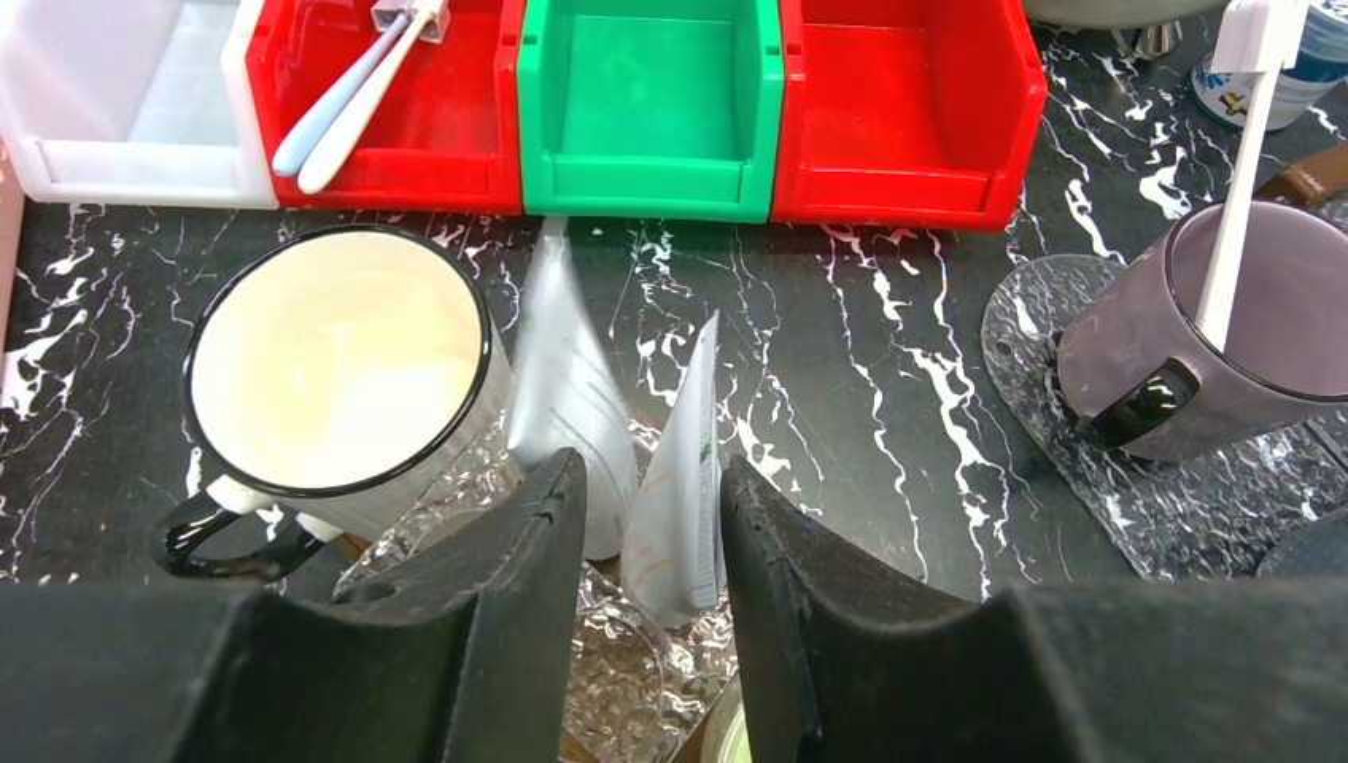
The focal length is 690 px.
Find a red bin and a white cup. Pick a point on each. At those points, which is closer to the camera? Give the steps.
Red bin: pixel (914, 72), depth ≈ 41.4 cm
White cup: pixel (348, 366), depth ≈ 20.7 cm
Compare the depths: 20.7 < 41.4
Answer: white cup
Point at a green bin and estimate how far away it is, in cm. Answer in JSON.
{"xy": [652, 75], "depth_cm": 40.6}
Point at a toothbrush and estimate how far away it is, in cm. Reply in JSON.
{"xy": [334, 147], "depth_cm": 31.3}
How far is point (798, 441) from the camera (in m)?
0.32
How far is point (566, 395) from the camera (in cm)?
14.7
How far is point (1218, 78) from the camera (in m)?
0.40
